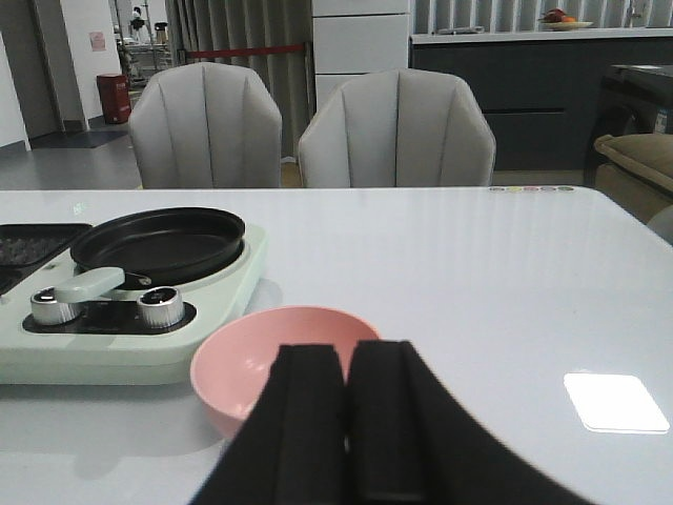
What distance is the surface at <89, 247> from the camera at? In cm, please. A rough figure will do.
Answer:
51 cm
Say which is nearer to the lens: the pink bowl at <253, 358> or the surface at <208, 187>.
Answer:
the pink bowl at <253, 358>
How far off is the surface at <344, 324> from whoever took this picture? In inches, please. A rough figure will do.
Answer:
16 in
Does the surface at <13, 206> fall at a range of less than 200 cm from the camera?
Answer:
yes
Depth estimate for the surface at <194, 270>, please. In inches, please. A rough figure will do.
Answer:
18 in
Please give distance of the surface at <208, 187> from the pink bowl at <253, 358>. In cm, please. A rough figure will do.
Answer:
147 cm
